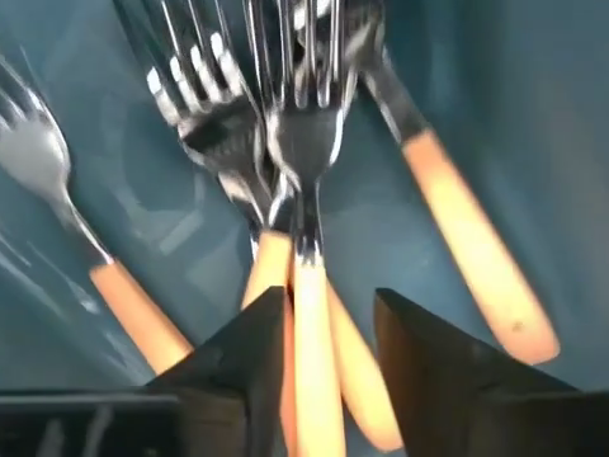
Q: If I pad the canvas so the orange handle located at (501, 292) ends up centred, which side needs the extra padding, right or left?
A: Right.
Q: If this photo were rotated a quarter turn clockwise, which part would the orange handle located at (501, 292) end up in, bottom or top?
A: Bottom.
